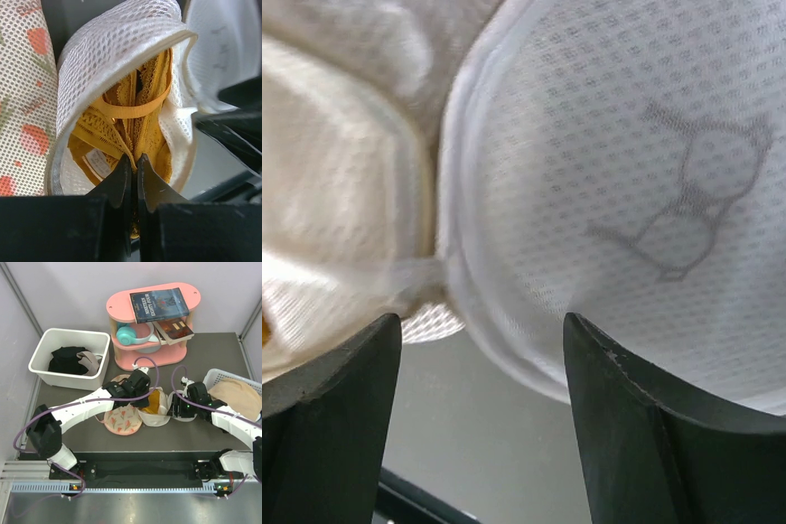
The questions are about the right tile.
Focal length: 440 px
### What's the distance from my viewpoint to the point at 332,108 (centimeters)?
13.1 cm.

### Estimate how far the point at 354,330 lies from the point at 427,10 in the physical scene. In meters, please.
0.102 m.

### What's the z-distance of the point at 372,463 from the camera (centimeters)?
10.9 cm.

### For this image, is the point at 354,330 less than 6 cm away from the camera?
No.

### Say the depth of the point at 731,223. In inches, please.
5.8 in.

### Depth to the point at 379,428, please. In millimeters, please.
114 mm.

